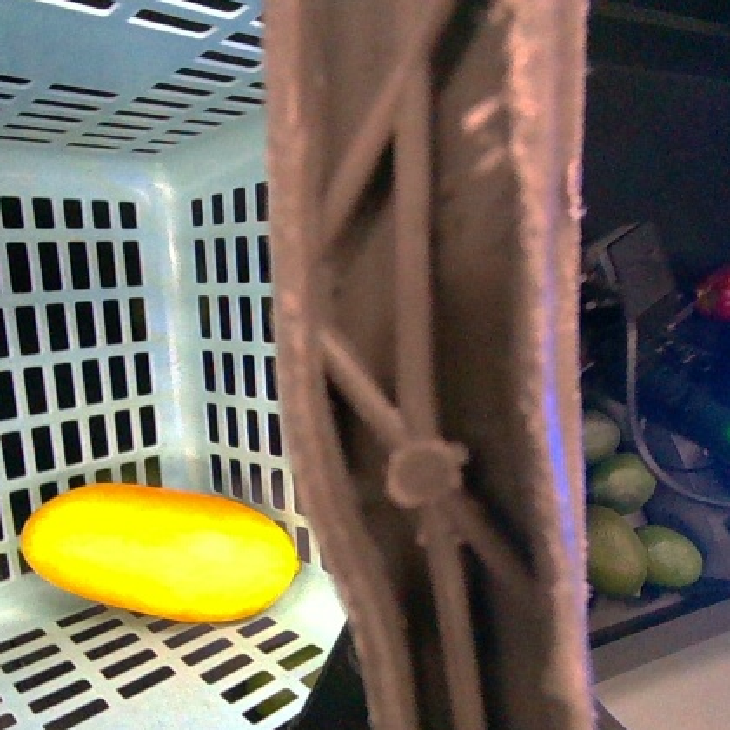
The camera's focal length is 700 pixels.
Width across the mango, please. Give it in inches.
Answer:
2.1 inches.
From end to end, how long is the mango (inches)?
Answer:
4.6 inches.
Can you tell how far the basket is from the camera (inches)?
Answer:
8.6 inches.
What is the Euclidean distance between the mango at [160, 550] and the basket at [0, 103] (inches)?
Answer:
6.8 inches.
